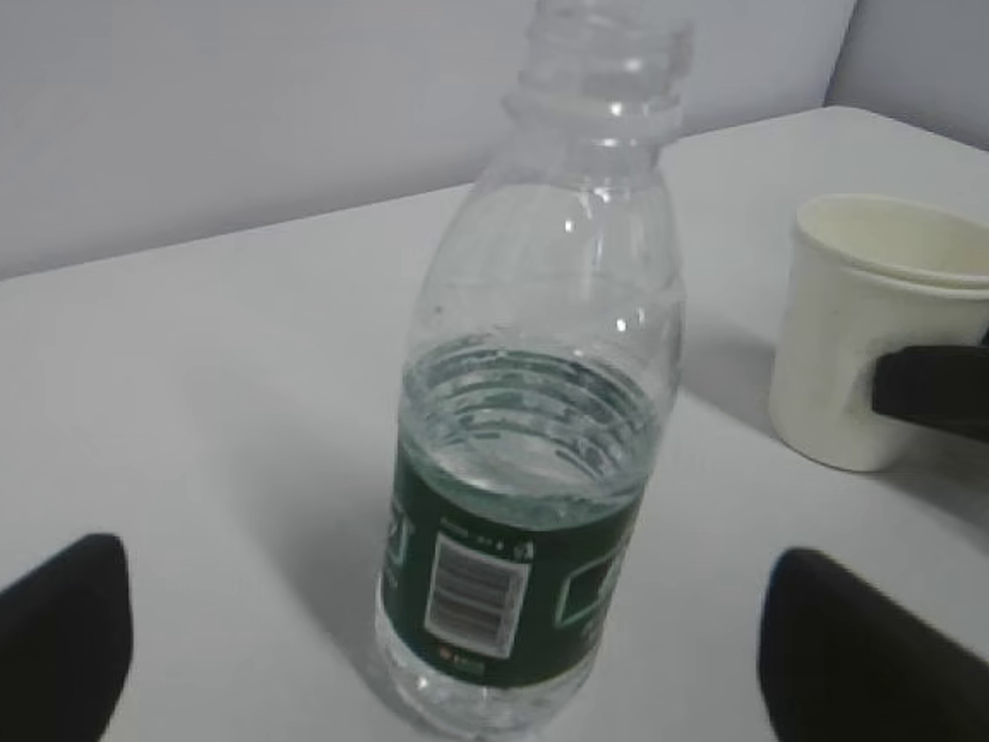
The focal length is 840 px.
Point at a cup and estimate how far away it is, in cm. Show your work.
Position in the image: (880, 355)
Opposite edges: (879, 197), (879, 468)
Apparent size = 468 − 197 = 271 px
Physical size ≈ 10.3 cm
Depth = focal length × physical size ÷ apparent size = 840 × 10.3 ÷ 271 = 31.9 cm
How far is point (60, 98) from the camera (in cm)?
38.1
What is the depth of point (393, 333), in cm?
38.1
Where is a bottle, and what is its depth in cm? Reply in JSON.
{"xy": [540, 376], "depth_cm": 16.6}
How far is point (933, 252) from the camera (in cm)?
31.5
